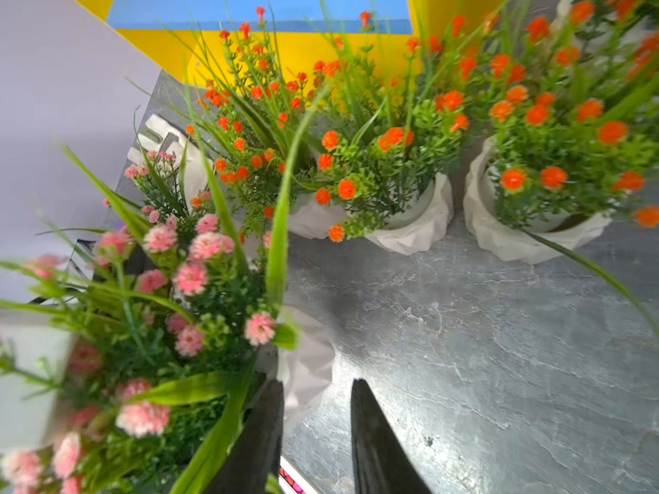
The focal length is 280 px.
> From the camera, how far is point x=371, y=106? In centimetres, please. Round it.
Approx. 16 centimetres
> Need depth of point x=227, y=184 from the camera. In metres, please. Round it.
Approx. 0.21 metres
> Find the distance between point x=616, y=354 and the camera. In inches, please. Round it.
Approx. 9 inches
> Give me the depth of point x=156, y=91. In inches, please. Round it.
Approx. 22 inches
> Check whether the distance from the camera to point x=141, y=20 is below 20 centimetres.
No
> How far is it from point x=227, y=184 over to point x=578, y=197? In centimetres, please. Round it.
Approx. 21 centimetres
